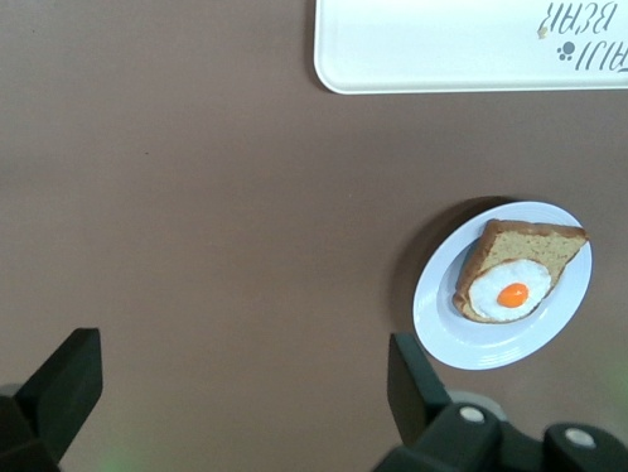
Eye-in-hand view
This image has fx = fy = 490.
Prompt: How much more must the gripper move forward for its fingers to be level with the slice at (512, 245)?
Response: About 13.6 in

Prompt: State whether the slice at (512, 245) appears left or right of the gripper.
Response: Right

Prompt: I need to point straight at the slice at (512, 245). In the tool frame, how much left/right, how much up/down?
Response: Right: 10.2 in, down: 1.7 in

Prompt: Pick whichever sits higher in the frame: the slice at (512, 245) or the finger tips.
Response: The slice at (512, 245)

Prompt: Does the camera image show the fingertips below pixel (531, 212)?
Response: Yes

